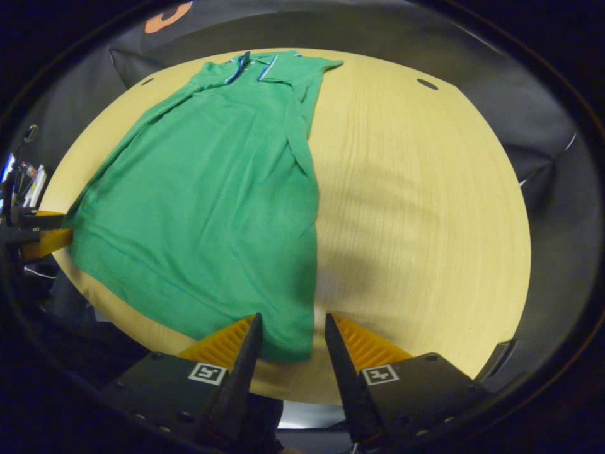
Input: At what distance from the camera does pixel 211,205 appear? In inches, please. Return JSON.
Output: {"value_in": 6.2}
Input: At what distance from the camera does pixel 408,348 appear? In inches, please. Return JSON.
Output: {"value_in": 4.7}
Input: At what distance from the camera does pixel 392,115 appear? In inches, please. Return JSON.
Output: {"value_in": 8.0}
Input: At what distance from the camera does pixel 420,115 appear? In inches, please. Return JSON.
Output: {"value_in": 8.2}
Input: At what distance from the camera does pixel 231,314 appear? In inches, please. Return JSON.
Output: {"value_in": 5.1}
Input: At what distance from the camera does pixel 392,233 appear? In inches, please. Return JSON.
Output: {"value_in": 6.0}
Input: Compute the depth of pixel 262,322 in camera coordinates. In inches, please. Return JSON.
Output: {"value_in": 5.0}
